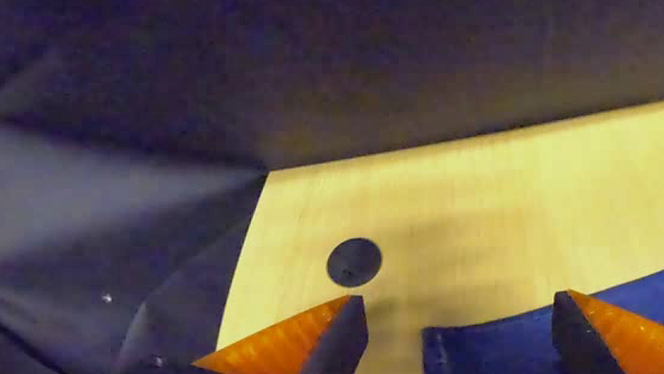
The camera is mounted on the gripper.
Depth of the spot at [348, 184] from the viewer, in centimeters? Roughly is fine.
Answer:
Roughly 37 cm from the viewpoint.
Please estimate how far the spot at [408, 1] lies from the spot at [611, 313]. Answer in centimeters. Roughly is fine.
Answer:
Roughly 20 cm in a straight line.
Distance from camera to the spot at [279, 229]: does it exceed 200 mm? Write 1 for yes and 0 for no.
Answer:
1
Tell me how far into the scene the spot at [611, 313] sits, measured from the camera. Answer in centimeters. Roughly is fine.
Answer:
Depth: 11 cm.
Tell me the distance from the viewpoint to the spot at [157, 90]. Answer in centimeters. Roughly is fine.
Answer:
Looks like 28 cm.
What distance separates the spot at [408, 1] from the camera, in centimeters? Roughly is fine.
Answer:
19 cm from the camera.
